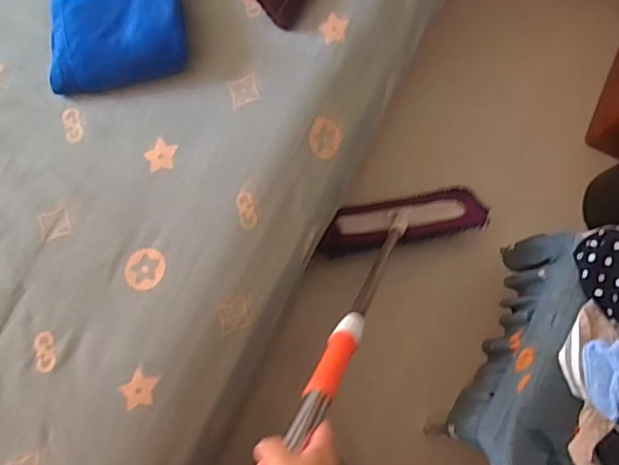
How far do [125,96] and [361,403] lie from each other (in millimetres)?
841

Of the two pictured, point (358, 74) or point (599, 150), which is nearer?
point (358, 74)

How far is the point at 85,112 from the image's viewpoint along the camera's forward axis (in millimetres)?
775

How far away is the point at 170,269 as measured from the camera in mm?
717

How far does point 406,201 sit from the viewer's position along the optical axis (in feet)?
3.952

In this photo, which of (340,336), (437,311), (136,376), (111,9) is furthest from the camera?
(437,311)

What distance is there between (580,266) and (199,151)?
595 mm

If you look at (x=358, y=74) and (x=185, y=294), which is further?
(x=358, y=74)

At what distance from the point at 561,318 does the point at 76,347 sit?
699mm

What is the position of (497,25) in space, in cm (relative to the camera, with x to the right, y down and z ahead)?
(52.2, -56.9, 140.7)

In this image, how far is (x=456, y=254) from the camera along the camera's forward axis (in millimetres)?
1154

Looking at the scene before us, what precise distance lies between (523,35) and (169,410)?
1.323 m

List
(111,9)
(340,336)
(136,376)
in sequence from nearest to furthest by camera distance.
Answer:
(340,336) < (136,376) < (111,9)

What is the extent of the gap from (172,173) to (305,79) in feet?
0.795

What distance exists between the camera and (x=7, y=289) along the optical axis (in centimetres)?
71.0

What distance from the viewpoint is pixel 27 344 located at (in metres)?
0.693

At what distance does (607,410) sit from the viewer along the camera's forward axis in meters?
0.684

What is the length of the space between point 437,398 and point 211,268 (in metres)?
0.705

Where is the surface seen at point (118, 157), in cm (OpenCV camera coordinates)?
(-27.4, -10.7, 75.5)

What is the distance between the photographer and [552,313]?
2.537ft

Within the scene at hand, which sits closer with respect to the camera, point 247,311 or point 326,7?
point 247,311

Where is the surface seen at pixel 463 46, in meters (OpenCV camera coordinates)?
(0.425, -0.511, 1.404)

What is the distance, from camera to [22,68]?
807 mm
